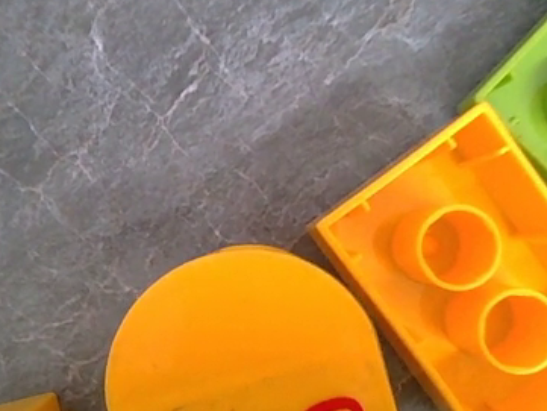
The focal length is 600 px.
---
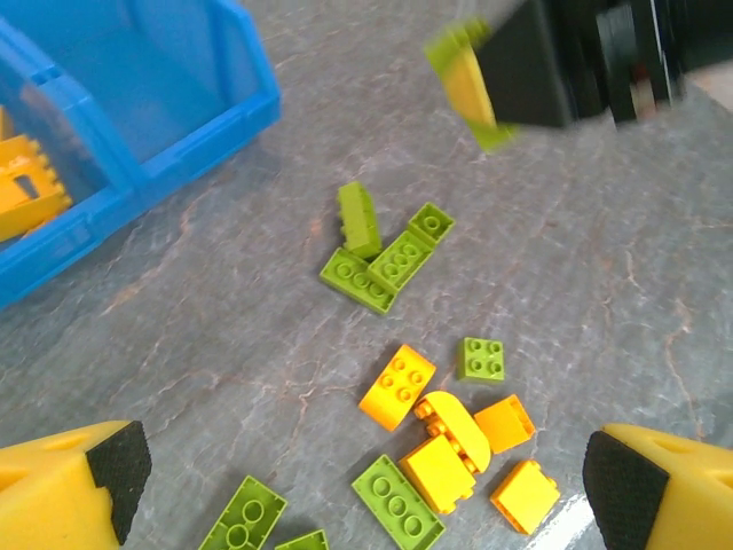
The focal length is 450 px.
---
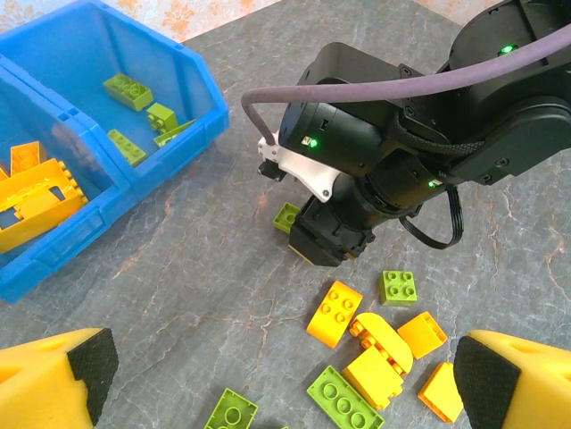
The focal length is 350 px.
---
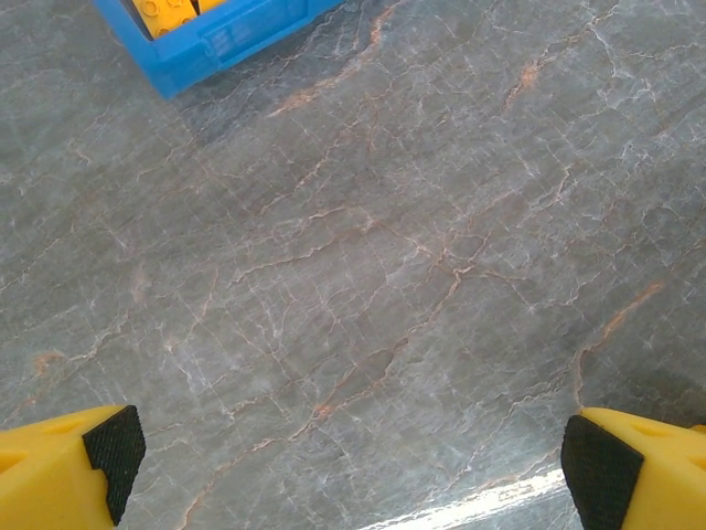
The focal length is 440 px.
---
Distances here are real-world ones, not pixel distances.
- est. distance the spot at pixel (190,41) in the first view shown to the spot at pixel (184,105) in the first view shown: 0.012 meters
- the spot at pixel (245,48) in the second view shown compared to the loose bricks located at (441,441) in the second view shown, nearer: the loose bricks located at (441,441) in the second view shown
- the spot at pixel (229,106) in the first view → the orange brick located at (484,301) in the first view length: 0.057 meters
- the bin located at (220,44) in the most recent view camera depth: 0.263 meters
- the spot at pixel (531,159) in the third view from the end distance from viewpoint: 0.489 meters
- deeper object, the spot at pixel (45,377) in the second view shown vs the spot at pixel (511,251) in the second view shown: the spot at pixel (511,251) in the second view shown
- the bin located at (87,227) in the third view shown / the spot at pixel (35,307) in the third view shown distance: 0.096 meters
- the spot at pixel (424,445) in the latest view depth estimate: 0.270 meters
